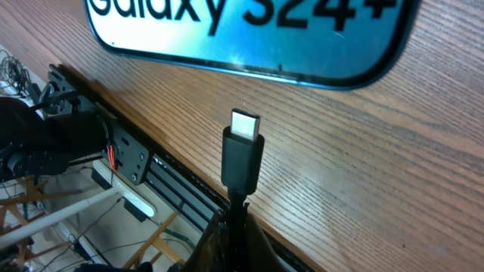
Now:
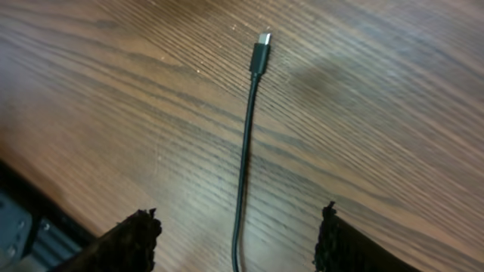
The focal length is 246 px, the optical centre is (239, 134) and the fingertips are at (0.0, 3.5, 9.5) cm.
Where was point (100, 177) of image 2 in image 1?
[194, 122]
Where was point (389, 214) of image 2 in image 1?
[441, 139]
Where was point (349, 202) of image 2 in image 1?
[403, 131]
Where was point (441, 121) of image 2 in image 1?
out of view
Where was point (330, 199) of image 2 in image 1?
[387, 129]
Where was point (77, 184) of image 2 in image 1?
[176, 129]
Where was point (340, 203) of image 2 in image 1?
[396, 132]
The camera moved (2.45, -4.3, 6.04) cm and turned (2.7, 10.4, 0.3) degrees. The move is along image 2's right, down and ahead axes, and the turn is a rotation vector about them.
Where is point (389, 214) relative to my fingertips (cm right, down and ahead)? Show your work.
Same point in image 1: (441, 139)
Lens distortion: small
With the camera's turn undone = (441, 139) rotated by (-2.7, -10.4, -0.3) degrees = (376, 149)
Parallax in y = 149 - 214 = -65 px
Pixels from centre = 149 - 134 = 15 px
Depth = (focal length · move down - pixels from centre · move ahead) / parallax = (246 · (-4.3) - 15 · 6.04) / (-65) = (-1057.8 - 90.6) / (-65) = -1148.4 / (-65) = 17.7 cm
Right of the camera = (x - centre x) · depth / focal length = (389 - 239) · 17.7 / 246 = 10.8 cm
Down from the camera = (y - centre y) · depth / focal length = (214 - 134) · 17.7 / 246 = 5.8 cm
From the fingertips = (right, down, depth) - fingertips = (10.8, 5.8, 17.7) - (0.0, 3.5, 9.5) = (10.8, 2.3, 8.2) cm
Between the fingers? no
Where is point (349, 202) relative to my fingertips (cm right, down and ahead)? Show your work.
Same point in image 1: (403, 131)
Lens distortion: small
With the camera's turn undone = (403, 131) rotated by (-2.7, -10.4, -0.3) degrees = (345, 142)
Parallax in y = 142 - 202 = -60 px
Pixels from centre = 142 - 134 = 8 px
Depth = (focal length · move down - pixels from centre · move ahead) / parallax = (246 · (-4.3) - 8 · 6.04) / (-60) = (-1057.8 - 48.32) / (-60) = -1106.12 / (-60) = 18.4 cm
Right of the camera = (x - centre x) · depth / focal length = (349 - 239) · 18.4 / 246 = 8.2 cm
Down from the camera = (y - centre y) · depth / focal length = (202 - 134) · 18.4 / 246 = 5.1 cm
From the fingertips = (right, down, depth) - fingertips = (8.2, 5.1, 18.4) - (0.0, 3.5, 9.5) = (8.2, 1.6, 8.9) cm
Between the fingers? no
